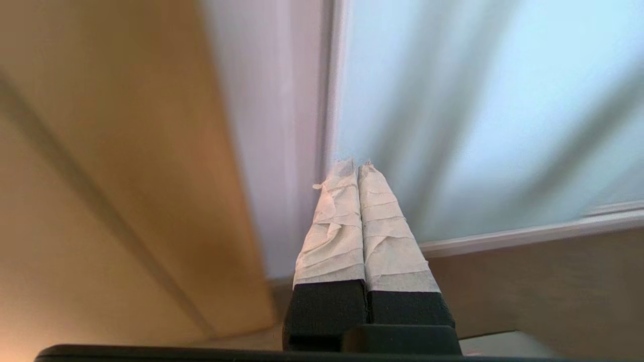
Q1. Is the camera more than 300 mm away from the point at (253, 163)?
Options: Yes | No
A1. Yes

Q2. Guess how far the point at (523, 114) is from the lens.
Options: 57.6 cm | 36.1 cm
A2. 57.6 cm

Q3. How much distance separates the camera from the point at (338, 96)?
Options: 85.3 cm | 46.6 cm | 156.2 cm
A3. 46.6 cm

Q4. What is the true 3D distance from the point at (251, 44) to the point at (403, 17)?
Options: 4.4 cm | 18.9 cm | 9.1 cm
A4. 18.9 cm

